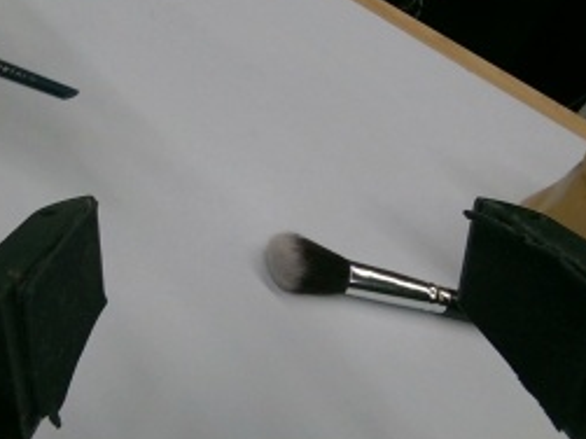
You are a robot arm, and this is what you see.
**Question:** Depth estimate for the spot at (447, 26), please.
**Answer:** Around 192.4 cm.

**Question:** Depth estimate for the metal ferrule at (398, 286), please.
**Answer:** Around 22.6 cm.

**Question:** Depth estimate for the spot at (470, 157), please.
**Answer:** Around 34.6 cm.

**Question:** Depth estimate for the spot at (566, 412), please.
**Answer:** Around 8.0 cm.

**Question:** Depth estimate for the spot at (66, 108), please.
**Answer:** Around 25.7 cm.

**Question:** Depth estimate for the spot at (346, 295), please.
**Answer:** Around 23.0 cm.

